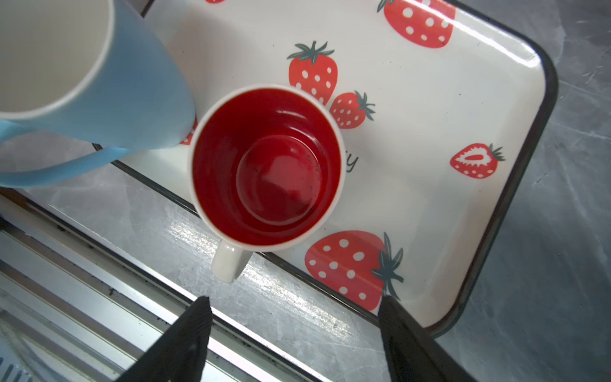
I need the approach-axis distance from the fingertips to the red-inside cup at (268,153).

The fingertips would draw level with the red-inside cup at (268,153) after a forward move of 117 mm.

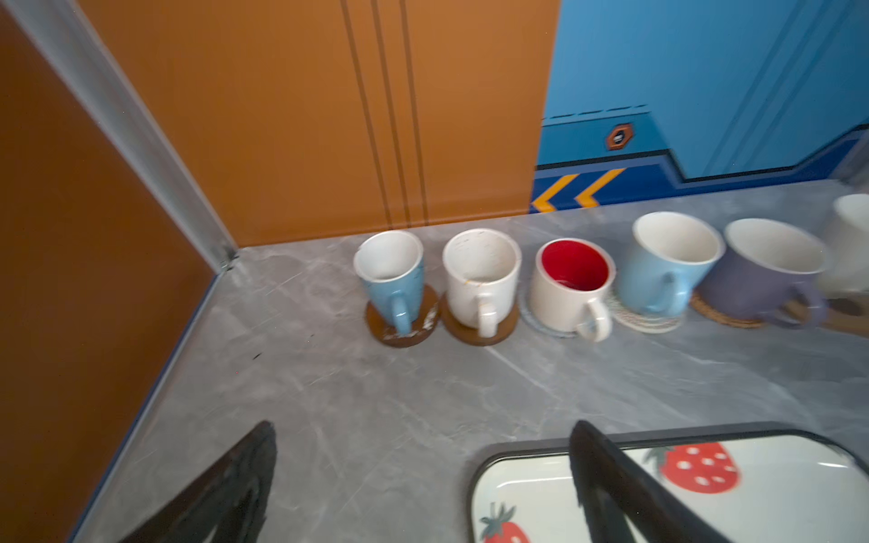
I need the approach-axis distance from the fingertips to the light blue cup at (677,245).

The fingertips would draw level with the light blue cup at (677,245) after a forward move of 283 mm.

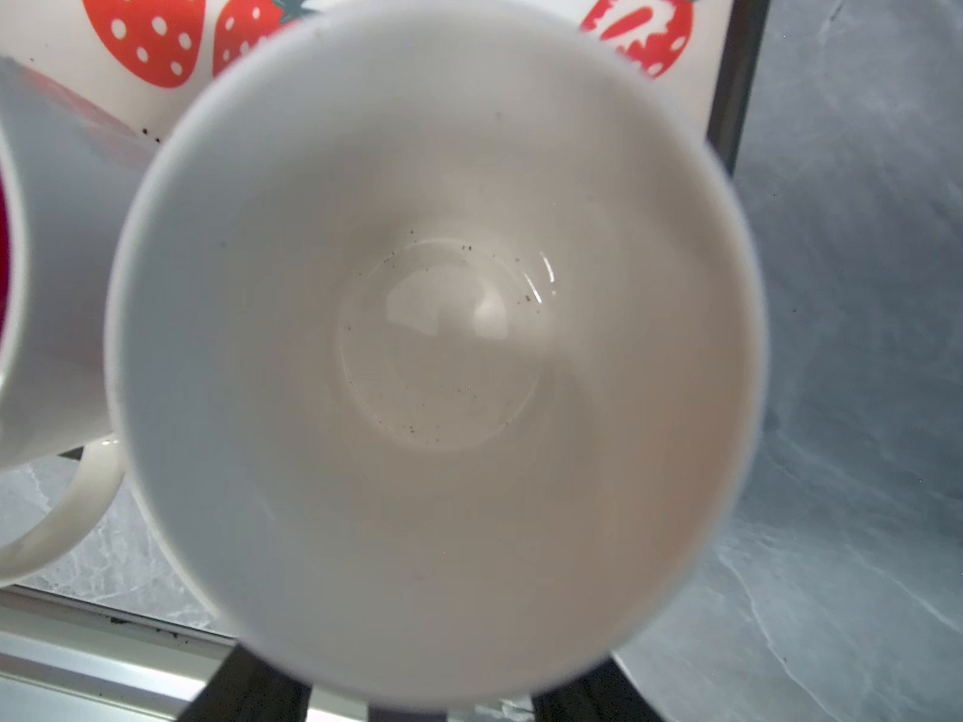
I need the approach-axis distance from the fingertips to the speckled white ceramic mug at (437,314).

The fingertips would draw level with the speckled white ceramic mug at (437,314) after a forward move of 61 mm.

